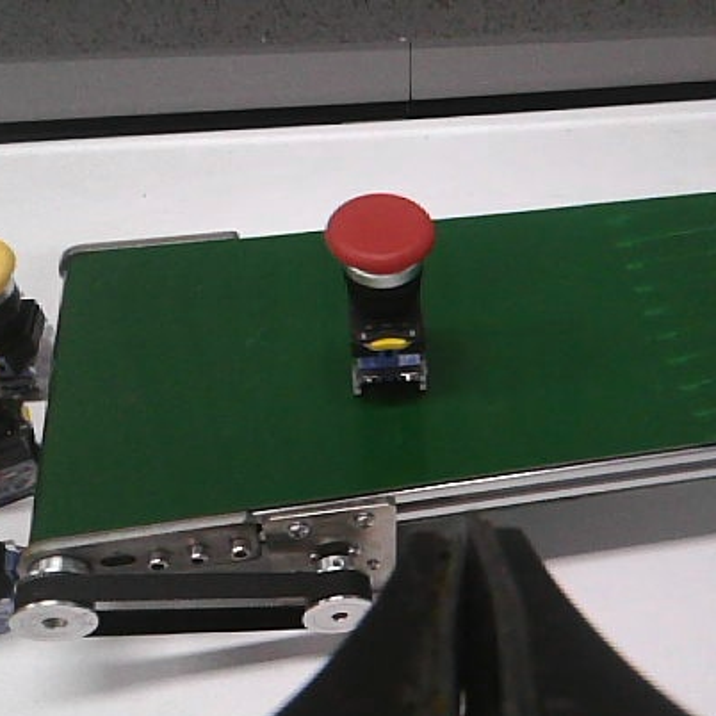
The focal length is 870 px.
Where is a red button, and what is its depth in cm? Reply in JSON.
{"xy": [378, 232], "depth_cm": 30.1}
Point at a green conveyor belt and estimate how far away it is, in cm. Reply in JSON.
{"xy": [656, 325], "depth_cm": 38.2}
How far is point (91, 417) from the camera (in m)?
0.341
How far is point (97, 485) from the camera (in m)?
0.321
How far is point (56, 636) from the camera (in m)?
0.305
